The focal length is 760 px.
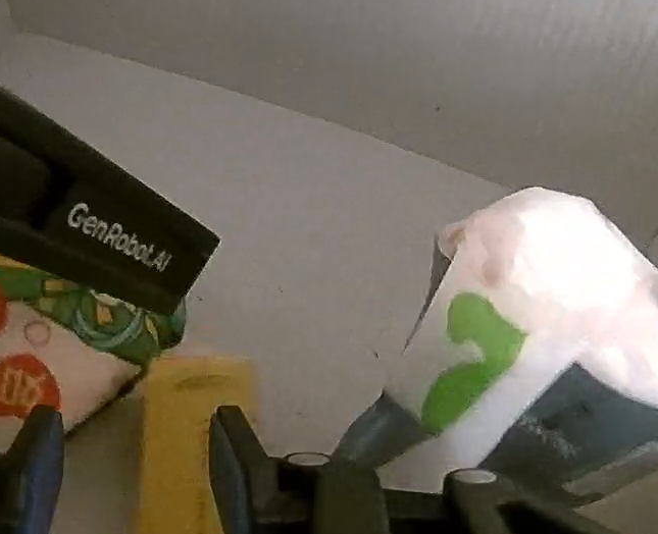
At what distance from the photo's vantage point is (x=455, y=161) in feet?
0.925

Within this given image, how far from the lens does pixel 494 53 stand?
9.28 inches

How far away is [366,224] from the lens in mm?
269

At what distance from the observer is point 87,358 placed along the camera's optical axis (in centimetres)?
19.8

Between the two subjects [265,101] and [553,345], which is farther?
[265,101]

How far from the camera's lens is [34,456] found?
0.316 ft

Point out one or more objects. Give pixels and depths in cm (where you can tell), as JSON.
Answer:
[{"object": "yellow block", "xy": [196, 511]}, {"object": "white plastic bag", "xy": [552, 348], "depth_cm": 13.1}]

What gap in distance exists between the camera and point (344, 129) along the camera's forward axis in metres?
0.287

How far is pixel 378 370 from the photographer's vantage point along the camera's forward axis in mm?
244

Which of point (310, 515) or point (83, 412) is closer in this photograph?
point (310, 515)

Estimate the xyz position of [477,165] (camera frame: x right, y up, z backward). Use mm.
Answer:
(57, 37, -281)

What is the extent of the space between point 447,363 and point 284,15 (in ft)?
0.520

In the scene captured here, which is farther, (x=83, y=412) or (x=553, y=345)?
(x=83, y=412)

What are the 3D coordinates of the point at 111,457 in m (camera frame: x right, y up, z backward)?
(-0.064, -0.058, -0.220)

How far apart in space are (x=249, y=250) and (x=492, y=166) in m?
0.096

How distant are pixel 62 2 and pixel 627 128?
0.214 m

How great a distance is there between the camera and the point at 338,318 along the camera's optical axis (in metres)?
0.251

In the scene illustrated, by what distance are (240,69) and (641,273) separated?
184mm
